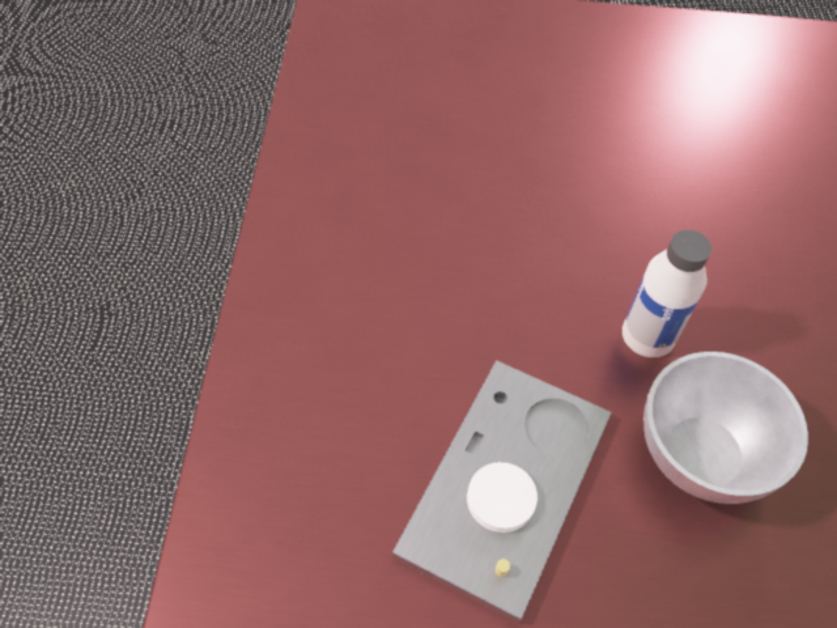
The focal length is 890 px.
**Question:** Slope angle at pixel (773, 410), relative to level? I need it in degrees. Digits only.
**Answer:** 73

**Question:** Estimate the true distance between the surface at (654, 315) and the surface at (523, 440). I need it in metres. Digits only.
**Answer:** 0.142

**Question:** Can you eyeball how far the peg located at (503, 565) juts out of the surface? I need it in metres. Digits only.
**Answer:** 0.011

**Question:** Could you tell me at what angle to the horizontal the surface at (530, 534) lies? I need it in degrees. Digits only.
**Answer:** 0

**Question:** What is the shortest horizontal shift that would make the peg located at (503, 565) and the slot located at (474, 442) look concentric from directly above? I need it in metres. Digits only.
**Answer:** 0.099

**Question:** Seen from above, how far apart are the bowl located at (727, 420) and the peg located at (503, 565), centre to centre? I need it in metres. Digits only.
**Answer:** 0.192

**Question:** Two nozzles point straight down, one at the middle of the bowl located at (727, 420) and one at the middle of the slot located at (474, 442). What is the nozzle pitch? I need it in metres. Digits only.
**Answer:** 0.180

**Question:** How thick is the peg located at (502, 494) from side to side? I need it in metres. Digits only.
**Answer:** 0.050

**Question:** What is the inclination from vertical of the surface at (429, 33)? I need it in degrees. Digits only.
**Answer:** 90

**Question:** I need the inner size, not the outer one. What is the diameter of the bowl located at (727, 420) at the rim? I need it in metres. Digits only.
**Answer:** 0.109

